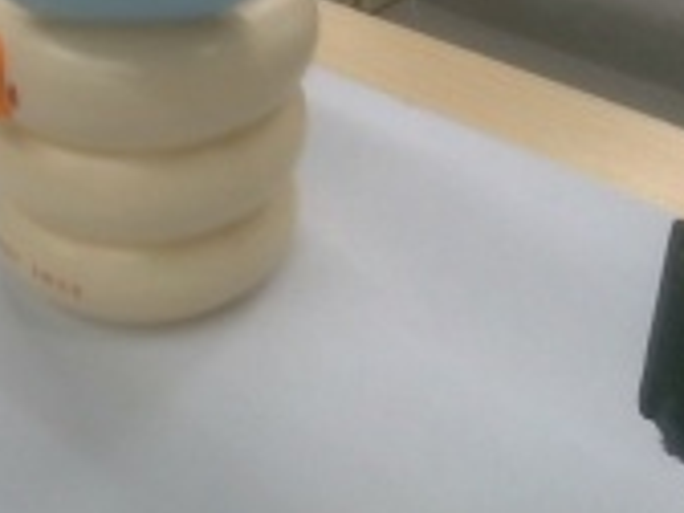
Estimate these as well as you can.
> How far is the cup at x=144, y=160 from where the picture was taken? (Unit: metres) Answer in JSON.
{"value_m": 0.230}
> I need to know which is nearer the camera, pixel x=588, y=405 or pixel x=409, y=63. Answer in JSON.
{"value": "pixel x=588, y=405"}
> Calculate the distance from pixel x=588, y=405 to the cup at x=144, y=160. (Unit: metres) Answer in JSON.
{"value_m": 0.146}
> Depth check: which is nearer the camera, pixel x=156, y=262 or pixel x=620, y=128? Answer in JSON.
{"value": "pixel x=156, y=262"}
> What's the distance from my viewpoint to pixel x=262, y=278? (Unit: metres) Answer in JSON.
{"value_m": 0.282}
> Report the depth value at pixel x=453, y=124. (Unit: metres) Answer in JSON.
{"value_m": 0.380}
> is the camera less than 0.1 metres away from pixel x=209, y=91
Answer in JSON.
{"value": false}
